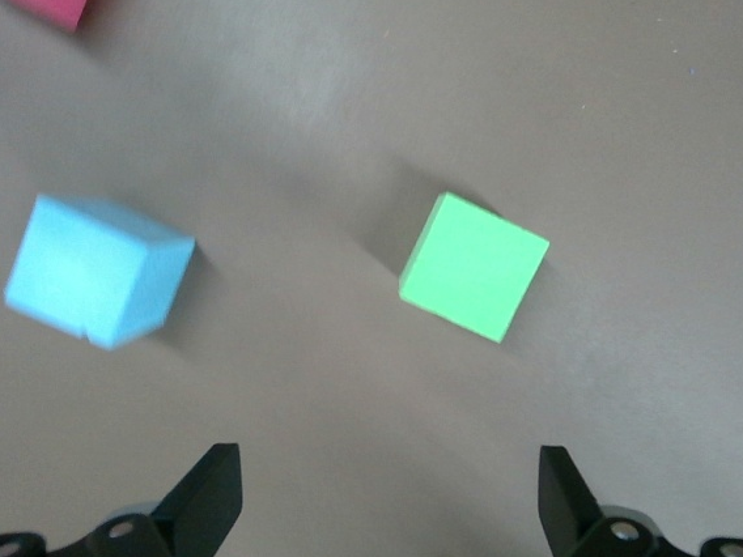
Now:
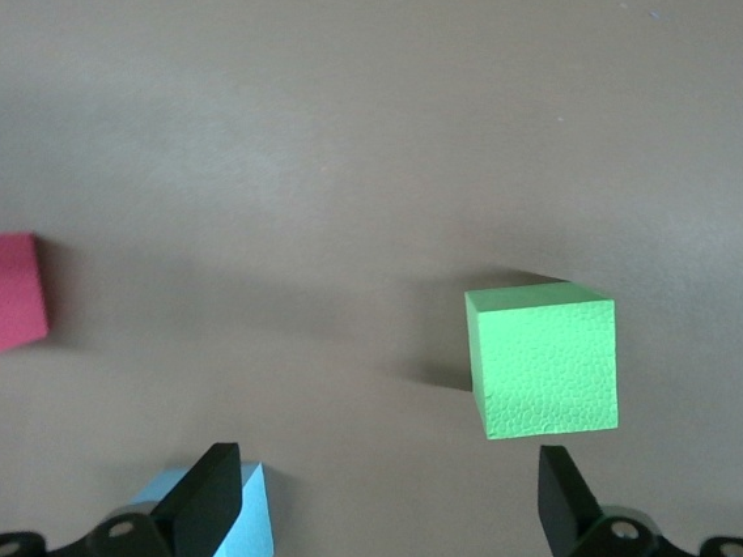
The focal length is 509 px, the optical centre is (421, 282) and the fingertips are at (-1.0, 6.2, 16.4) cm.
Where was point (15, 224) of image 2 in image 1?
out of view
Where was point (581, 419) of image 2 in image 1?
[477, 320]
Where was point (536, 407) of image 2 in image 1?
[449, 292]
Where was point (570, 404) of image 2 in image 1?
[475, 305]
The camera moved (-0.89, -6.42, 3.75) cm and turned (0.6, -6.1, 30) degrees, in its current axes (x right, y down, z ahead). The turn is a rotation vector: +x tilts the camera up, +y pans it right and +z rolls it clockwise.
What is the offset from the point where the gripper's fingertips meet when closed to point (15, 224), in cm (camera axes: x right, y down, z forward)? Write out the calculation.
Match in image 1: out of view, so can't triangulate
Depth ≈ 28.0 cm
Right of the camera ≈ -22.6 cm
Down from the camera ≈ -3.3 cm
From the fingertips = (right, down, depth) - fingertips = (-22.6, -3.3, 28.0) - (-1.0, 6.2, 16.4) = (-21.6, -9.5, 11.6) cm
Would the fingertips close on that exact spot? no
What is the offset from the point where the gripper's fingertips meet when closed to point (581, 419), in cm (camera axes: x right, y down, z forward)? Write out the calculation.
Match in image 1: (477, 320)
Lens distortion: small
Without the rotation = (477, 320) rotated by (-0.6, 6.1, -30) degrees = (544, 278)
Parallax in y = 278 - 419 = -141 px
Pixels from centre = 278 - 282 = -4 px
Depth = (focal length × move down - pixels from centre × move ahead) / parallax = (509 × (-6.42) - (-4) × 3.75) / (-141) = (-3267.78 - (-15)) / (-141) = -3252.78 / (-141) = 23.1 cm
Right of the camera = (x - centre x) × depth / focal length = (581 - 421) × 23.1 / 509 = 7.3 cm
Down from the camera = (y - centre y) × depth / focal length = (419 - 282) × 23.1 / 509 = 6.2 cm
From the fingertips = (right, down, depth) - fingertips = (7.3, 6.2, 23.1) - (-1.0, 6.2, 16.4) = (8.3, 0.0, 6.7) cm
Would the fingertips close on that exact spot? no
